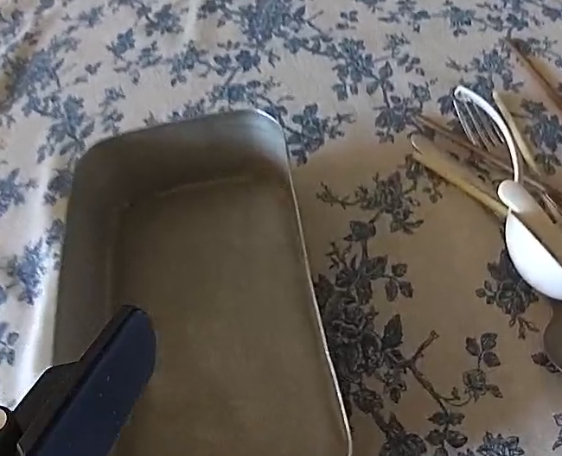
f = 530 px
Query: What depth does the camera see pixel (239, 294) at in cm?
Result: 28.5
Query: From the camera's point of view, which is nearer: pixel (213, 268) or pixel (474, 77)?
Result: pixel (213, 268)
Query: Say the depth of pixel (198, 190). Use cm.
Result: 32.8
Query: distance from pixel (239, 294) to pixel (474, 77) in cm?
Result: 23.4
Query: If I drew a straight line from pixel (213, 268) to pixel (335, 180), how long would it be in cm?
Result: 9.1
